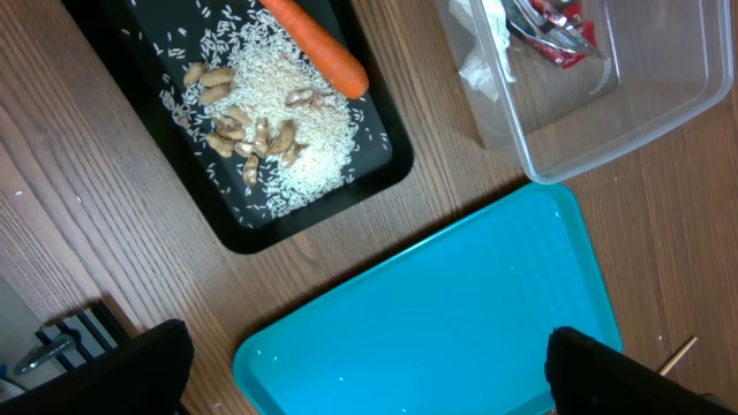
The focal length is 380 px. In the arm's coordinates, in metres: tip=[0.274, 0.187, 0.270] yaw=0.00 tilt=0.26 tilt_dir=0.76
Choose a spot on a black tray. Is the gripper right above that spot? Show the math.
Black tray: pixel (249, 231)
Spot straight below the gripper: (314, 166)
Offset right in the picture ≈ -0.063 m
Offset up in the picture ≈ -0.062 m
Picture right, in the arm's axes = (cos(yaw), sin(yaw)) = (cos(0.00), sin(0.00)) = (1.000, 0.000)
Picture up, in the arm's axes = (-sin(yaw), cos(yaw)) = (0.000, 1.000)
Move = offset right × picture right + offset up × picture up = -0.063 × (1.000, 0.000) + (-0.062) × (0.000, 1.000) = (-0.063, -0.062) m
New position = tip + move = (0.274, 0.187) + (-0.063, -0.062) = (0.211, 0.125) m
Distance to move = √((-0.063)² + (-0.062)²) = 0.088 m
Lined up (within 0.02 m)? 0.088 ≥ 0.02, so no
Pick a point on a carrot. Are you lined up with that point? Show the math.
Carrot: pixel (337, 63)
Spot straight below the gripper: (314, 166)
Offset right in the picture ≈ 0.020 m
Offset up in the picture ≈ 0.089 m
Picture right, in the arm's axes = (cos(yaw), sin(yaw)) = (cos(0.00), sin(0.00)) = (1.000, 0.000)
Picture up, in the arm's axes = (-sin(yaw), cos(yaw)) = (0.000, 1.000)
Move = offset right × picture right + offset up × picture up = 0.020 × (1.000, 0.000) + 0.089 × (0.000, 1.000) = (0.020, 0.089) m
New position = tip + move = (0.274, 0.187) + (0.020, 0.089) = (0.294, 0.276) m
Distance to move = √(0.020² + 0.089²) = 0.091 m
Lined up (within 0.02 m)? 0.091 ≥ 0.02, so no
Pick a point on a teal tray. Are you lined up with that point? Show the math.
Teal tray: pixel (421, 340)
Spot straight below the gripper: (314, 166)
Offset right in the picture ≈ 0.117 m
Offset up in the picture ≈ -0.205 m
Picture right, in the arm's axes = (cos(yaw), sin(yaw)) = (cos(0.00), sin(0.00)) = (1.000, 0.000)
Picture up, in the arm's axes = (-sin(yaw), cos(yaw)) = (0.000, 1.000)
Move = offset right × picture right + offset up × picture up = 0.117 × (1.000, 0.000) + (-0.205) × (0.000, 1.000) = (0.117, -0.205) m
New position = tip + move = (0.274, 0.187) + (0.117, -0.205) = (0.391, -0.018) m
Distance to move = √(0.117² + (-0.205)²) = 0.236 m
Lined up (within 0.02 m)? 0.236 ≥ 0.02, so no
